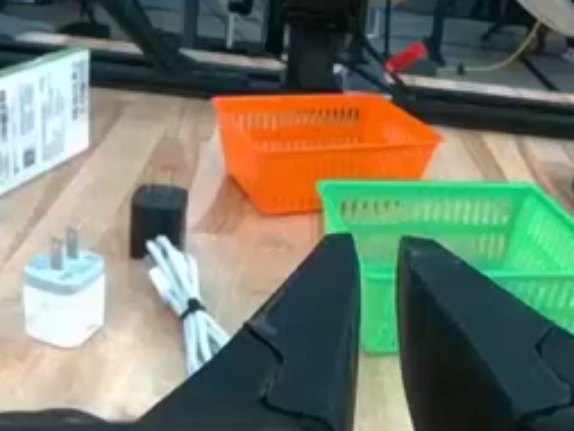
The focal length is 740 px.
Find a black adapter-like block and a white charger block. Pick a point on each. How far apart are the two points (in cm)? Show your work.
Black adapter-like block: at (159, 200), depth ~ 45.5 cm
White charger block: at (64, 286), depth ~ 36.1 cm
Difference in the image plane ~ 4.4 cm
Depth difference = 45.5 - 36.1 = 9.4 cm
Straight-line distance = sqrt(difference in the image plane**2 + depth difference**2) = sqrt(4.4**2 + 9.4**2) = 10.4 cm
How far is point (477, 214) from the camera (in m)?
0.494
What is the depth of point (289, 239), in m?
0.508
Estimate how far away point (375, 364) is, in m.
0.390
